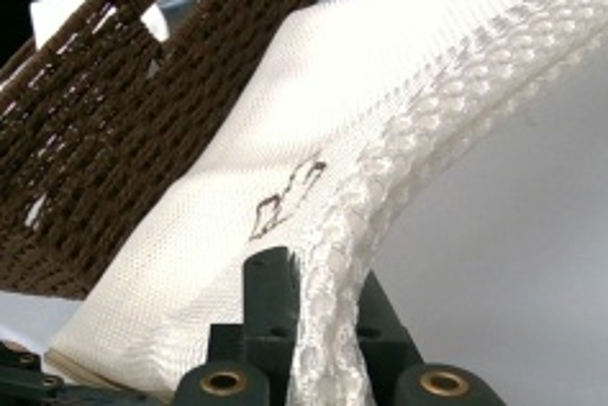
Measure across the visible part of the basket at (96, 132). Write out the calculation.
True size: about 10.8 cm
Edge pixels: (57, 33), (194, 158)
Size in pixels = sqrt((194 - 57)^2 + (158 - 33)^2) = 185 px
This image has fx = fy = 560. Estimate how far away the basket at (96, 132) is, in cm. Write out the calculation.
Distance from the camera = focal length * true size / size in pixels = 560 * 10.8 / 185 = 32.7 cm
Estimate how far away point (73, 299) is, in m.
0.388
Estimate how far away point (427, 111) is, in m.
0.102
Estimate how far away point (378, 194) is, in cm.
9.6
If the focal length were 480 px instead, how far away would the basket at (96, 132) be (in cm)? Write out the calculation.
Distance from the camera = focal length * true size / size in pixels = 480 * 10.8 / 185 = 28.0 cm
